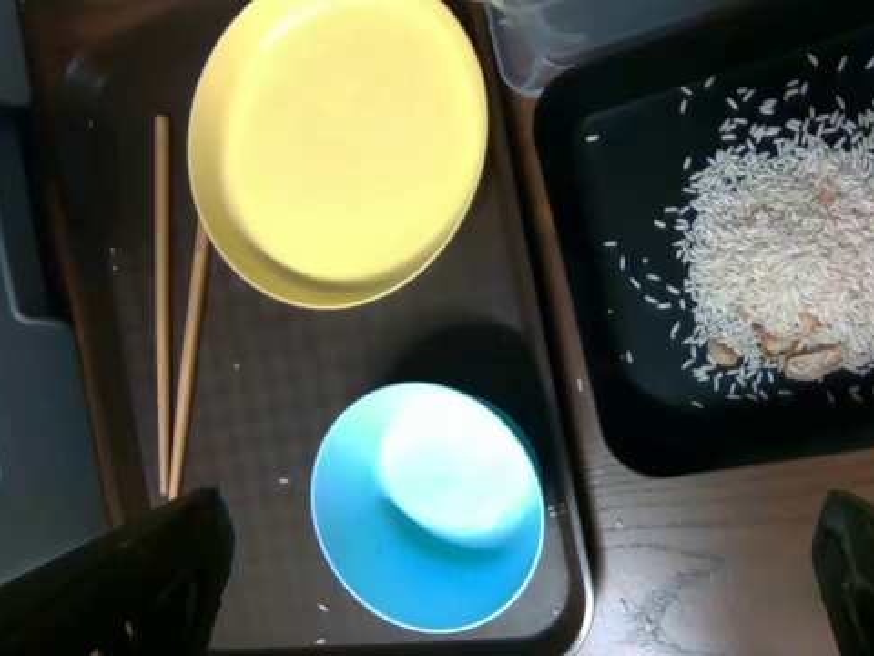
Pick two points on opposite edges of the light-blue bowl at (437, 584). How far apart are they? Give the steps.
Physical span ~ 11.6 cm
Edge pixels: (312, 508), (541, 508)
Apparent span = 541 - 312 = 229 px
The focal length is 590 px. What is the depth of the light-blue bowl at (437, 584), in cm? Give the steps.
Distance = focal length * physical span / apparent span = 590 * 11.6 / 229 = 29.9 cm
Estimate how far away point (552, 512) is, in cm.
30.8
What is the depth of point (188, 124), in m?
0.34
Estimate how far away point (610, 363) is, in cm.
30.1
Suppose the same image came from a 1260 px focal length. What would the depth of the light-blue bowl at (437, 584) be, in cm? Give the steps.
Distance = focal length * physical span / apparent span = 1260 * 11.6 / 229 = 63.8 cm
